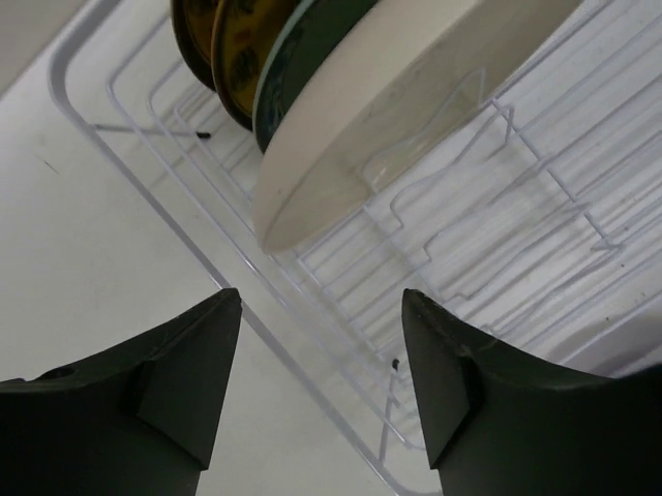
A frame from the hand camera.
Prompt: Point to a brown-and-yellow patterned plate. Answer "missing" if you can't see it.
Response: <233, 52>

